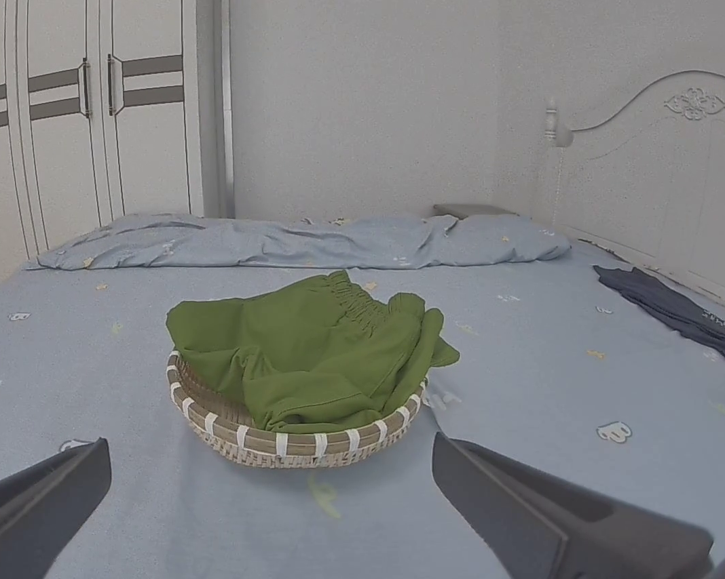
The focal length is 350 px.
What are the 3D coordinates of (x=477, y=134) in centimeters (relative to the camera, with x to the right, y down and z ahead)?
(69.7, -87.8, 195.6)

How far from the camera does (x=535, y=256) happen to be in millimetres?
1067

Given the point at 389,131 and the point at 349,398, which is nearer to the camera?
the point at 349,398

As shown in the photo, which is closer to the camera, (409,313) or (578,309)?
(409,313)

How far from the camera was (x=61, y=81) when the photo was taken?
35.20 inches

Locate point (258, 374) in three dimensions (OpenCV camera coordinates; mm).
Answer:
(-94, 81, 315)

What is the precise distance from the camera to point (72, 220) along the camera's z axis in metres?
1.11

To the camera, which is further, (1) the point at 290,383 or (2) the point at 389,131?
(2) the point at 389,131

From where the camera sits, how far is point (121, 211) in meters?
1.17

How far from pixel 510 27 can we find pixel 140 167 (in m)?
2.01

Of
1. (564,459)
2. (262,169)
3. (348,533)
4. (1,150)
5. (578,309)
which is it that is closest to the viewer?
(348,533)

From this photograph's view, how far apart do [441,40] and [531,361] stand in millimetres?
1877

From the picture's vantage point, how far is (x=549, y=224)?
1.58 meters

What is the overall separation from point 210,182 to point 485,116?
1584mm

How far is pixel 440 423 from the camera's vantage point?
0.40 metres

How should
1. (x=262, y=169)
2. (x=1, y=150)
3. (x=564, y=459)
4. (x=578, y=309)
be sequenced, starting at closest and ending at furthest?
1. (x=564, y=459)
2. (x=578, y=309)
3. (x=1, y=150)
4. (x=262, y=169)

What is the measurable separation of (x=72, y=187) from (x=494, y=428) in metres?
1.57

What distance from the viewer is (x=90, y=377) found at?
0.37m

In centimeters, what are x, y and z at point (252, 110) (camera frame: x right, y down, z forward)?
(-52.9, -91.7, 159.9)

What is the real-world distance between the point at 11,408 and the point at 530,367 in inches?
28.16

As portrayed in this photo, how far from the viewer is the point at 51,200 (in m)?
1.05

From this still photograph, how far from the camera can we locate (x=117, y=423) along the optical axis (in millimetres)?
313

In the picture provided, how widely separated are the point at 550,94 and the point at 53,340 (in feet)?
6.54
